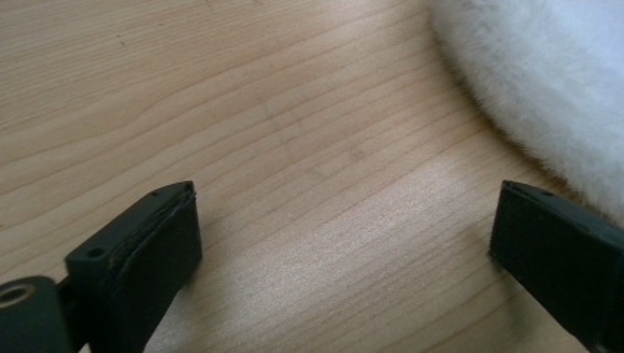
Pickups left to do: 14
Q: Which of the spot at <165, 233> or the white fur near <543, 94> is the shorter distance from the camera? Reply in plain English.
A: In this photo, of the spot at <165, 233> and the white fur near <543, 94>, the one closer to the camera is the spot at <165, 233>.
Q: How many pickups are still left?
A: 14 pickups
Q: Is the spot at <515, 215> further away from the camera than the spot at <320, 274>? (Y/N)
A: N.
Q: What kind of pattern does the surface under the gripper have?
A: It has a wood grain pattern of thin, slightly darker lines running diagonally.
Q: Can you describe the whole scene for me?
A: The view looks down at a light wooden surface, with the two dark jaws of a gripper at the lower left and right. A fluffy white object reaches in from the upper right corner. The space between the jaws is empty.
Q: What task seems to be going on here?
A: The gripper is open above the surface near a fluffy white object, but it isn't clear what task it is doing.
